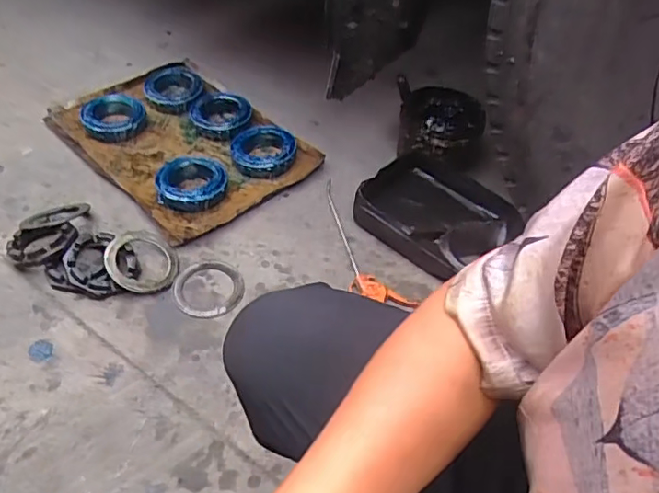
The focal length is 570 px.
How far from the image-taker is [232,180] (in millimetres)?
1190

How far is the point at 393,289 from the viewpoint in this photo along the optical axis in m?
1.014

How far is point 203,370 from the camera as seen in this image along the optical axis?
35.10 inches

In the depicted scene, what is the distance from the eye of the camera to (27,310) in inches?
37.10

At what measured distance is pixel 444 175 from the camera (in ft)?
3.867

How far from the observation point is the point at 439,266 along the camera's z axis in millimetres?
1015

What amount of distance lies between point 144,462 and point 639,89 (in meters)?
0.820

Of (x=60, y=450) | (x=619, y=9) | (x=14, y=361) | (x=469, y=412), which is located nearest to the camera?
(x=469, y=412)

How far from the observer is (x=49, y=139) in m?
1.245

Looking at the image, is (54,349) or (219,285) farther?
(219,285)

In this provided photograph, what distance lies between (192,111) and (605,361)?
1187mm

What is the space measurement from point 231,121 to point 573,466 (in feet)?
3.799

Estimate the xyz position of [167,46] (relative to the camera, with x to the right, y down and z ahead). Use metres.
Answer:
(-0.440, -0.545, 1.540)

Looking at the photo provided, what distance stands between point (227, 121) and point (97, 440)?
0.750m

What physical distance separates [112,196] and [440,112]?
0.721m

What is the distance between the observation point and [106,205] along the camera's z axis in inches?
43.93

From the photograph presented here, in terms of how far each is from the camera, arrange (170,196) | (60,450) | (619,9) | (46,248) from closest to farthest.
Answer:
(619,9)
(60,450)
(46,248)
(170,196)

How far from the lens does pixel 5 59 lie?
144.9 centimetres

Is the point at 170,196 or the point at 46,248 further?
the point at 170,196

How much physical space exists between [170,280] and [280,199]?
295 millimetres

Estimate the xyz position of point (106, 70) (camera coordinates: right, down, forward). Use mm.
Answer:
(-595, -470, 1509)

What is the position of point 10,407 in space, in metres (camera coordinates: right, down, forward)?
(-0.466, 0.235, 0.826)

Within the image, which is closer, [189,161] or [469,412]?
[469,412]
